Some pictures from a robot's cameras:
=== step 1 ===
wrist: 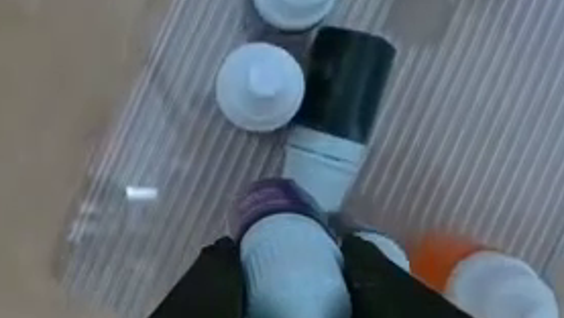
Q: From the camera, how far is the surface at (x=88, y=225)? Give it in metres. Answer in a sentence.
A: The z-distance from the camera to the surface at (x=88, y=225) is 0.162 metres.
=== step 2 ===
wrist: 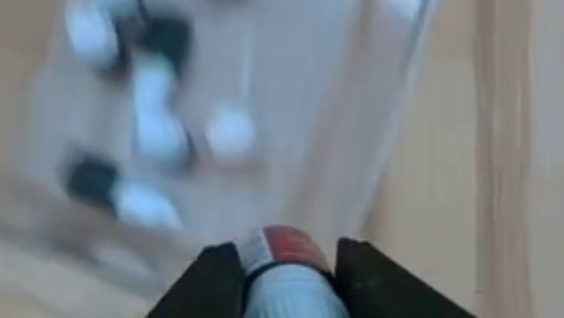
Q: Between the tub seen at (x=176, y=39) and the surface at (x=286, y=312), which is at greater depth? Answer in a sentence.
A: Between the tub seen at (x=176, y=39) and the surface at (x=286, y=312), the one lying at greater depth is the tub seen at (x=176, y=39).
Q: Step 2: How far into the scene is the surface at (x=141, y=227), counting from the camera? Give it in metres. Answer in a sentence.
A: Relative to the camera, the surface at (x=141, y=227) sits at a depth of 0.274 metres.
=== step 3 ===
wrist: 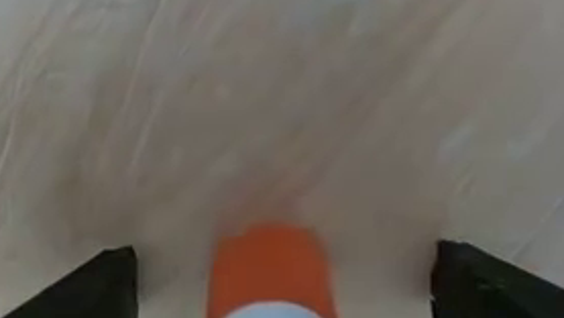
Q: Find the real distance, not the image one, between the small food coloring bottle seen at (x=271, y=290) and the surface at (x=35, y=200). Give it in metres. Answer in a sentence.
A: The segment joining the small food coloring bottle seen at (x=271, y=290) and the surface at (x=35, y=200) has a length of 0.043 metres.
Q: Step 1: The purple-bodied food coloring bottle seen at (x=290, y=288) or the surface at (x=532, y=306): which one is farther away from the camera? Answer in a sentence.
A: Given the purple-bodied food coloring bottle seen at (x=290, y=288) and the surface at (x=532, y=306), the farther one from the lens is the surface at (x=532, y=306).
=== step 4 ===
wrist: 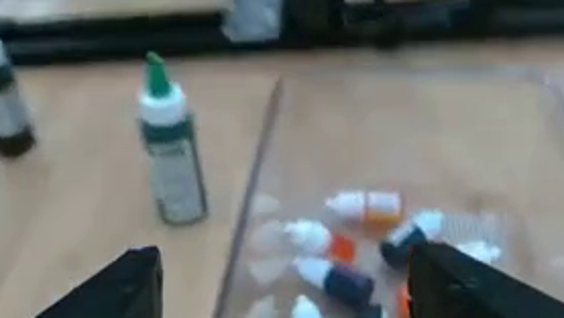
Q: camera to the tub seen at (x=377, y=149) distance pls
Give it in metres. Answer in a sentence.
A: The depth of the tub seen at (x=377, y=149) is 0.502 metres.
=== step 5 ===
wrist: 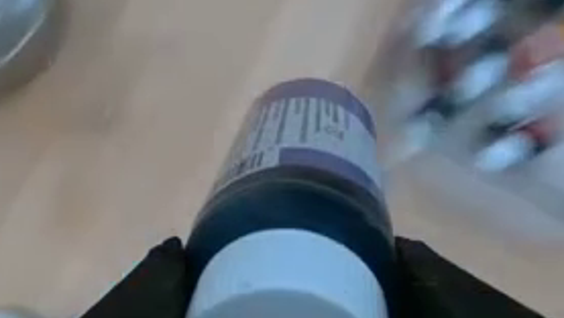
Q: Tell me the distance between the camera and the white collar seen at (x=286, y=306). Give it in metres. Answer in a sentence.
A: The camera depth at the white collar seen at (x=286, y=306) is 0.084 metres.
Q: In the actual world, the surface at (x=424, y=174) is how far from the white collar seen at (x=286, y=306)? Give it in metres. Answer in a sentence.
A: The segment joining the surface at (x=424, y=174) and the white collar seen at (x=286, y=306) has a length of 0.335 metres.
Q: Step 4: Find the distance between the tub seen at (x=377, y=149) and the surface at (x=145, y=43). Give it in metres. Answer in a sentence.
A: The direct distance between the tub seen at (x=377, y=149) and the surface at (x=145, y=43) works out to 0.261 metres.
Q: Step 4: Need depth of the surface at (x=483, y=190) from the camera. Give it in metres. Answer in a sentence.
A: The range from the camera to the surface at (x=483, y=190) is 0.458 metres.
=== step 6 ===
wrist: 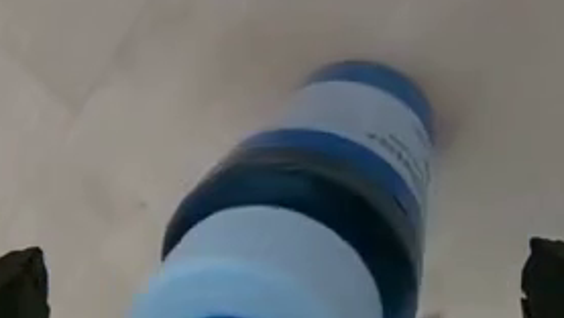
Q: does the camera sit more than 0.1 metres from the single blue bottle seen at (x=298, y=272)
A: no
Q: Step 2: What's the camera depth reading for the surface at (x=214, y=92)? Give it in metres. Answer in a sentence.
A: The picture puts the surface at (x=214, y=92) at a depth of 0.284 metres.
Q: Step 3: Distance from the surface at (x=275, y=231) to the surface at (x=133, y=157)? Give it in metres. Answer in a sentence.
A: From the surface at (x=133, y=157) to the surface at (x=275, y=231) it is 0.026 metres.
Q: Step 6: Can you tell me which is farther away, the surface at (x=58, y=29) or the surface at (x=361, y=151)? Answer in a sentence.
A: Checking the surface at (x=58, y=29) against the surface at (x=361, y=151), the farther from the camera turns out to be the surface at (x=58, y=29).
